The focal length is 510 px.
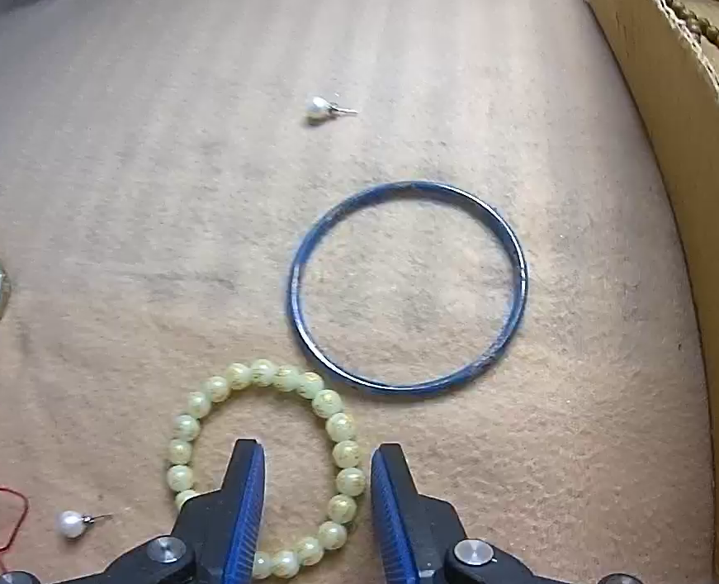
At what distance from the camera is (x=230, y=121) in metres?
0.193

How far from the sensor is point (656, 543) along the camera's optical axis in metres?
0.108

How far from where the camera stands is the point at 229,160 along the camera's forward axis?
18.4cm

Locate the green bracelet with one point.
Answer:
[348,455]

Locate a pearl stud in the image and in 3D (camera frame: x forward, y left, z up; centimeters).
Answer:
(70, 524), at (13.1, 9.1, -7.4)

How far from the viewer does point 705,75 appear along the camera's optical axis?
9.0cm

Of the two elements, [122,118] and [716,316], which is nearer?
[716,316]

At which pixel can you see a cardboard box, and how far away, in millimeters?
(718, 209), 103 millimeters

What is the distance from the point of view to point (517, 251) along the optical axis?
147 millimetres

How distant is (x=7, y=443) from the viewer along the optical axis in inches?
5.96

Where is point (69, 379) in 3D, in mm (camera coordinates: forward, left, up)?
(158, 102, -30)

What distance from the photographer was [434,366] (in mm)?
139

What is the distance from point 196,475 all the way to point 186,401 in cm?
2.3

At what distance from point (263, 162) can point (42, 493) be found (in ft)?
0.475

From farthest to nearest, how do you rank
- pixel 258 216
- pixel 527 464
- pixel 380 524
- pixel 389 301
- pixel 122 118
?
pixel 122 118 → pixel 258 216 → pixel 389 301 → pixel 527 464 → pixel 380 524

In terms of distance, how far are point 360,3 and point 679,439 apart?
0.717ft

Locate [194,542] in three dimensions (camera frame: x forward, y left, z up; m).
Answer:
(0.077, 0.028, -0.043)

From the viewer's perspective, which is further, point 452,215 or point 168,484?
point 452,215

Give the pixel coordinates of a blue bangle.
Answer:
(408, 289)

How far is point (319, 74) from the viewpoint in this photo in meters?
0.196

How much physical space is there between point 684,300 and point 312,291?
0.384ft
